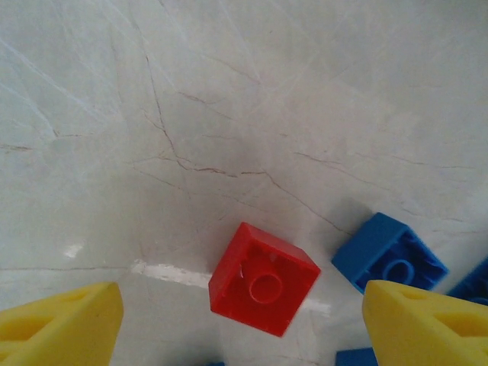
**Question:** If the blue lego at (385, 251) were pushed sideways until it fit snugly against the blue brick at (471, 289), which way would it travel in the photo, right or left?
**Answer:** right

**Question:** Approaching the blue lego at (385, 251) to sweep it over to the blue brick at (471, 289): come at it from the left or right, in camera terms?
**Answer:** left

